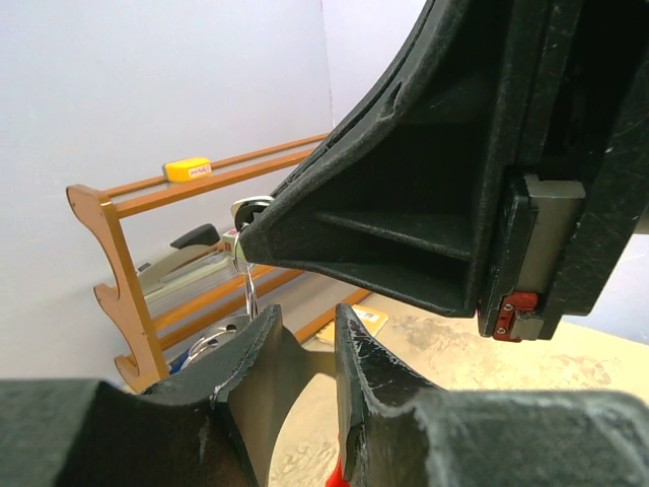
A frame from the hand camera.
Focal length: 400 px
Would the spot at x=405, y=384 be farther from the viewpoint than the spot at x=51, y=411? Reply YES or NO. YES
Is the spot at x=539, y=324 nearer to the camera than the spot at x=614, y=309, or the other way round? The spot at x=539, y=324 is closer.
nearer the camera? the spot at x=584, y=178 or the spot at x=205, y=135 Pretty sure it's the spot at x=584, y=178.
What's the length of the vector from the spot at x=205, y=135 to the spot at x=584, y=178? About 25.5 inches.
